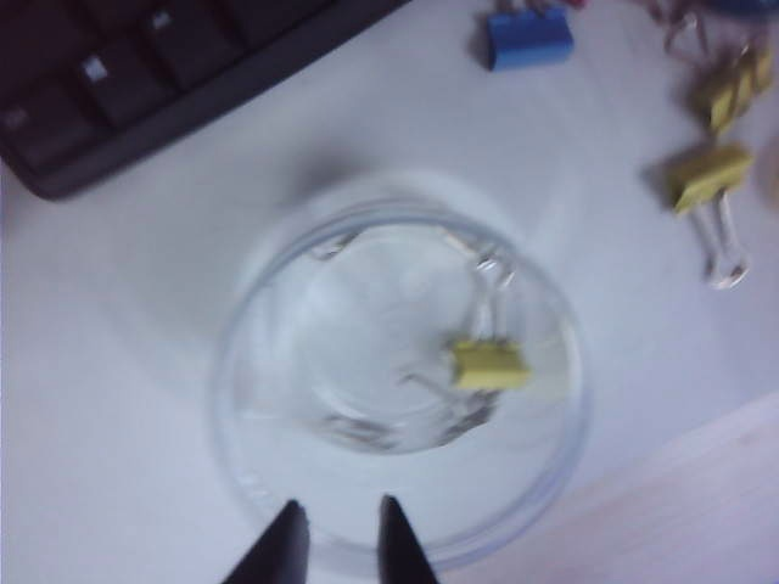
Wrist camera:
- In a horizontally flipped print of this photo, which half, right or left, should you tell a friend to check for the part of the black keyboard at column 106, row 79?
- Right
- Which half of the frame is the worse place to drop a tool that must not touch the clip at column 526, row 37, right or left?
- Right
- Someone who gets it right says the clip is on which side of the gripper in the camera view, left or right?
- Right
